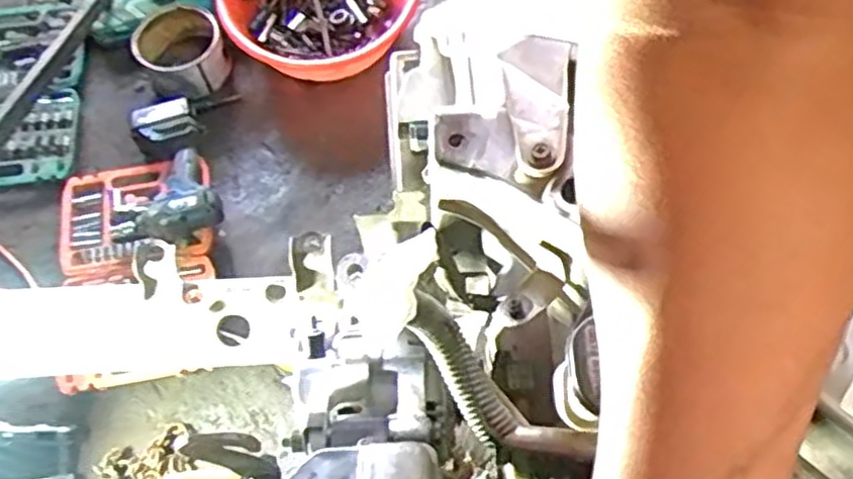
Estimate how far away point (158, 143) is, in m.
1.275
